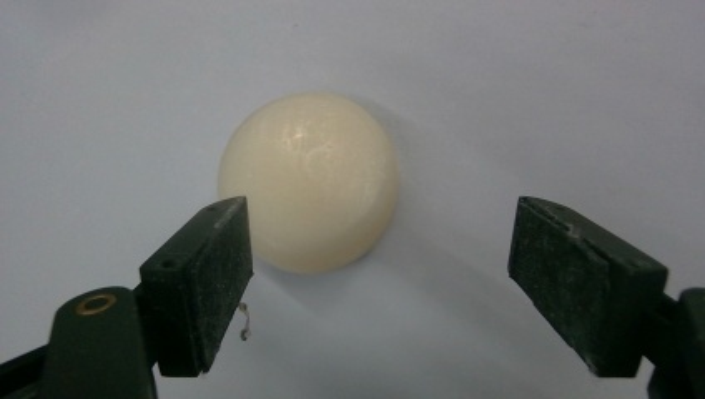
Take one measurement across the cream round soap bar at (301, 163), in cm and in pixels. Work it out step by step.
Actual size ≈ 6.3 cm
Edges: (266, 106), (358, 255)
Size in the image = √((358 − 266)² + (255 − 106)²) = 175 px
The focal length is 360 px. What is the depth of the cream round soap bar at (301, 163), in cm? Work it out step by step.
Depth = focal length × actual size ÷ size in the image = 360 × 6.3 ÷ 175 = 13.0 cm
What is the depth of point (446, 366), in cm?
12.9
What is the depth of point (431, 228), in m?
0.144
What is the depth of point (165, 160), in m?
0.174
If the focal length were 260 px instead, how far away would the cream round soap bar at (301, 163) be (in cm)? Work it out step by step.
Depth = focal length × actual size ÷ size in the image = 260 × 6.3 ÷ 175 = 9.4 cm
